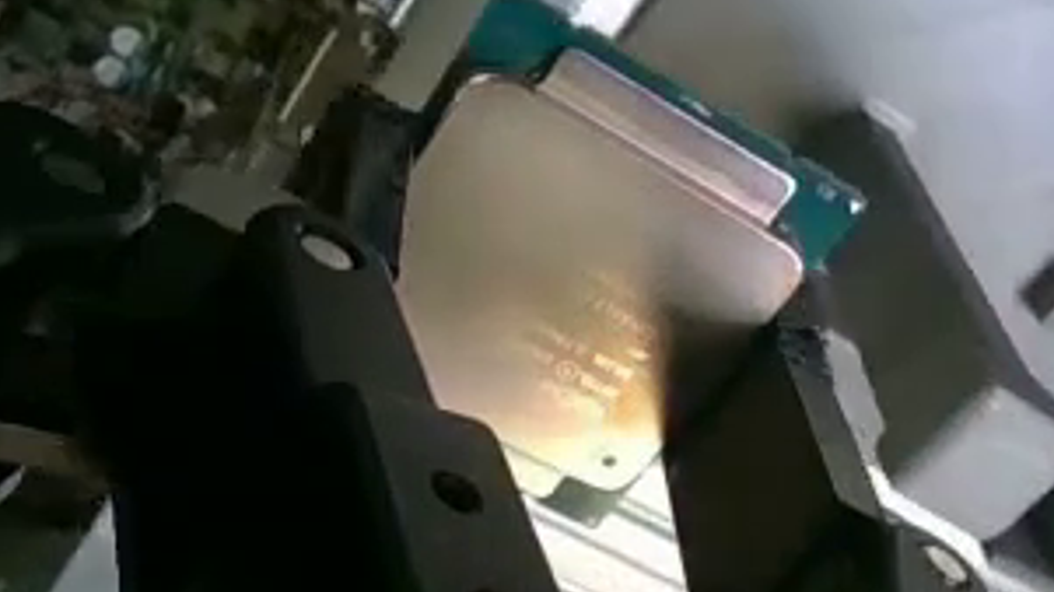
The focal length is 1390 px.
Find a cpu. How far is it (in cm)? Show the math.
Position in the image: (597, 292)
Endpoints: (401, 165), (710, 350)
Size in pixels = √((710 - 401)² + (350 - 165)²) = 360 px
Physical size ≈ 3.8 cm
Depth = focal length · physical size / size in pixels = 1390 · 3.8 / 360 = 14.7 cm
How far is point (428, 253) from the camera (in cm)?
14.1
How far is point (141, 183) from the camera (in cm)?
11.0
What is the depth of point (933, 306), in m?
0.290
